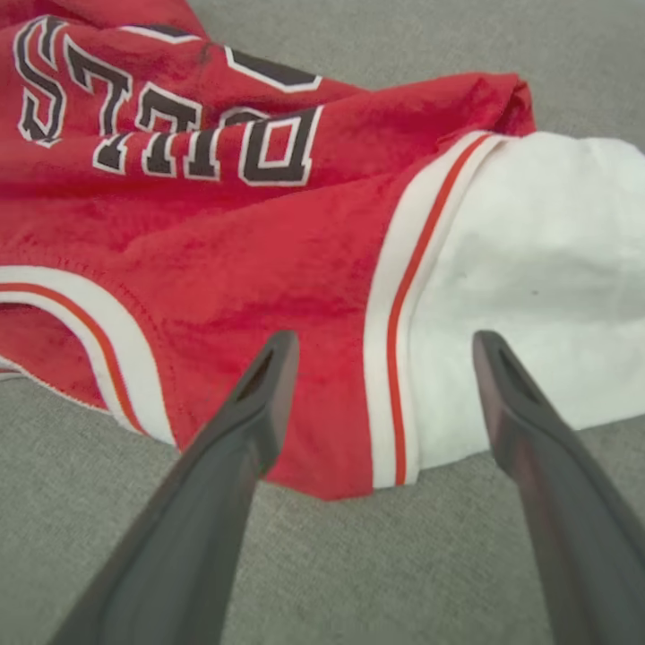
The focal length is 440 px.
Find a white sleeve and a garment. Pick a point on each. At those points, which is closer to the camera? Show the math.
White sleeve: pixel (572, 249), depth ≈ 14.6 cm
Garment: pixel (111, 198), depth ≈ 17.8 cm
Comparison: 14.6 < 17.8
Answer: white sleeve
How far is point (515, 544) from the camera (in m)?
0.149
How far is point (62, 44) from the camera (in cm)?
16.9
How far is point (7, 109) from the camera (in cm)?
19.1
